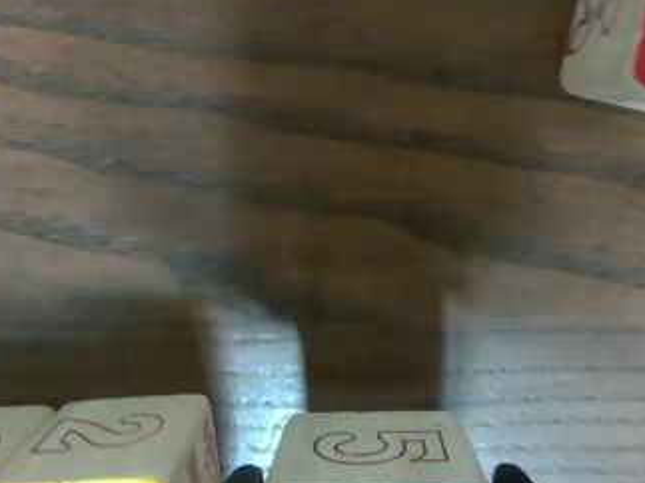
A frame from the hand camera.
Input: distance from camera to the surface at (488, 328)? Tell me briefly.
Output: Close to 12.2 cm.
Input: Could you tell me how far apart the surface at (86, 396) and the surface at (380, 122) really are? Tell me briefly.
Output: Roughly 7.7 cm.
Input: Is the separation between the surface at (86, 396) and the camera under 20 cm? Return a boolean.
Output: True
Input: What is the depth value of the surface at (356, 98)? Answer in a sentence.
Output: I'd estimate 11.5 cm.
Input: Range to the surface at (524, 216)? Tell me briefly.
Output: 11.8 cm.
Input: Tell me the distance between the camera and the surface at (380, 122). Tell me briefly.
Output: Approximately 11.6 cm.
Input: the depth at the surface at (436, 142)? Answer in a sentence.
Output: The depth is 11.6 cm.
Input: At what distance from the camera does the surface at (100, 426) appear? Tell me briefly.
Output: 11.8 cm from the camera.
